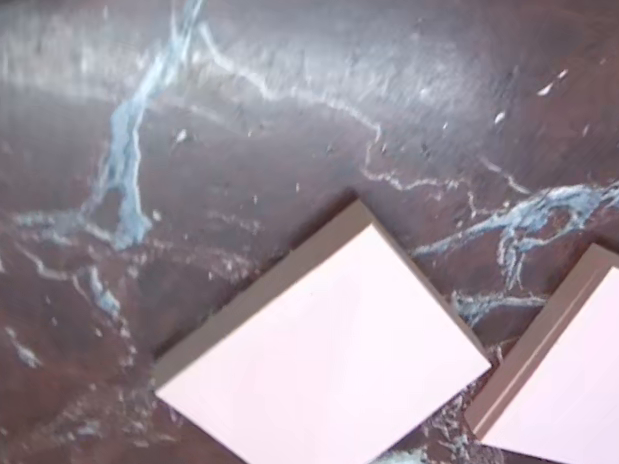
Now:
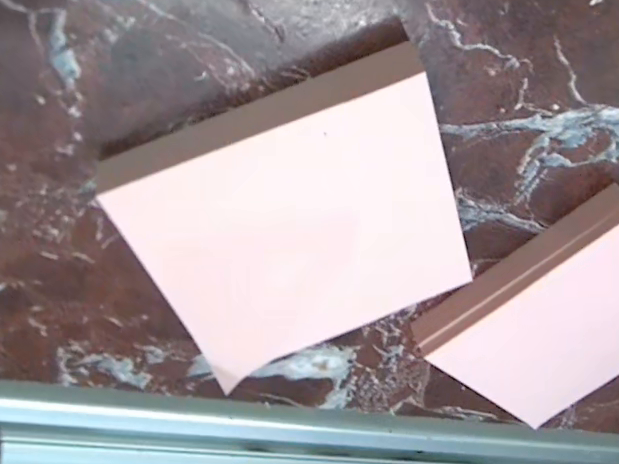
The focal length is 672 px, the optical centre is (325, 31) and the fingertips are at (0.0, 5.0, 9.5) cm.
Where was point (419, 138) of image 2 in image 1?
[388, 271]
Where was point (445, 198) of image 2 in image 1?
[431, 308]
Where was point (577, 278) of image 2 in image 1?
[590, 333]
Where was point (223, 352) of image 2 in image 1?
out of view
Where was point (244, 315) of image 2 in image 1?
[311, 448]
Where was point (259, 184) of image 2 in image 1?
[278, 345]
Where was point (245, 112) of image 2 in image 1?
[250, 293]
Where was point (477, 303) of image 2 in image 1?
[511, 380]
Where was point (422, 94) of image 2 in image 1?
[377, 238]
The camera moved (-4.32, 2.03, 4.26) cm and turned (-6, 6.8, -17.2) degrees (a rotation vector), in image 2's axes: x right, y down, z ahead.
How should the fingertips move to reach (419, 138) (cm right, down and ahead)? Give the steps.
Same point in image 1: (388, 271)
Lens distortion: small
With the camera's turn undone = (388, 271) rotated by (6, -6.8, 17.2) degrees = (247, 191)
Parallax in x = 247 − 419 = -172 px
Pixels from centre = 247 − 325 = -78 px
Depth = (focal length × move right − pixels from centre × move ahead) ÷ parallax = (672 × (-4.32) − (-78) × 4.26) ÷ (-172) = (-2903.04 − (-332.28)) ÷ (-172) = -2570.76 ÷ (-172) = 14.9 cm
Right of the camera ≈ 2.1 cm
Down from the camera ≈ 2.2 cm
Offset = (right, down, depth) − fingertips = (2.1, 2.2, 14.9) − (0.0, 5.0, 9.5) = (2.1, -2.8, 5.4) cm
Between the fingers? no
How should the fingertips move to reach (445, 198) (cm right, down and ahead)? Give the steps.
Same point in image 1: (431, 308)
Lens distortion: small
With the camera's turn undone = (431, 308) rotated by (6, -6.8, 17.2) degrees = (277, 235)
Parallax in x = 277 − 445 = -168 px
Pixels from centre = 277 − 325 = -48 px
Depth = (focal length × move right − pixels from centre × move ahead) ÷ parallax = (672 × (-4.32) − (-48) × 4.26) ÷ (-168) = (-2903.04 − (-204.48)) ÷ (-168) = -2698.56 ÷ (-168) = 16.1 cm
Right of the camera ≈ 2.9 cm
Down from the camera ≈ 3.8 cm
Offset = (right, down, depth) − fingertips = (2.9, 3.8, 16.1) − (0.0, 5.0, 9.5) = (2.9, -1.2, 6.6) cm
Between the fingers? no
